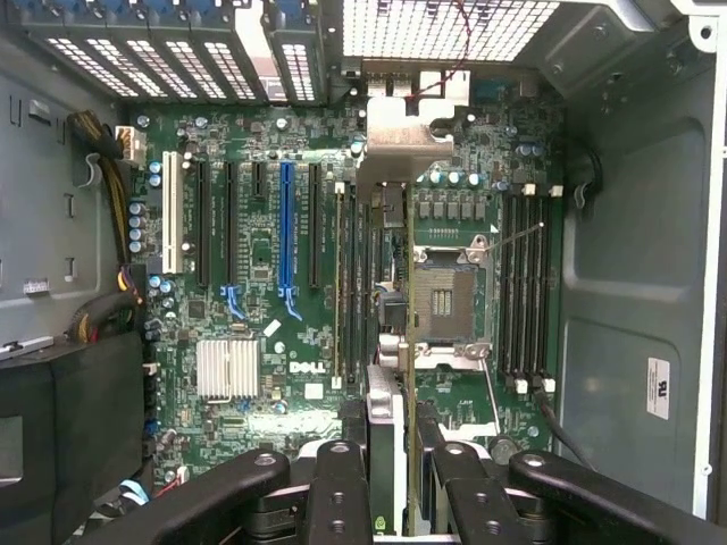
Which lies at a shorter distance from the camera: the vented slot covers at pixel column 172, row 58 or the spot at column 197, row 353? -> The vented slot covers at pixel column 172, row 58
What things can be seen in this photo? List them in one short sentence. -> A green motherboard, expansion slots, memory slots, a silver heatsink, cables, a metal case and a black gripper holding a circuit board are in view.
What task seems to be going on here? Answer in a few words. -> Installing or removing a computer card
If you stretched a string from the vented slot covers at pixel column 172, row 58 straight to the cpu socket at pixel column 445, row 298, how long would it be? -> 0.24 m
I want the one farther from the camera, the finned silver heatsink at pixel column 228, row 368 or the spot at column 327, row 36. -> The finned silver heatsink at pixel column 228, row 368
Could you check if the spot at column 351, row 63 is closer to the camera than 0.1 m? Write 1 for yes and 0 for no. -> 0
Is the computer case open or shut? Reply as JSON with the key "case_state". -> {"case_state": "open"}
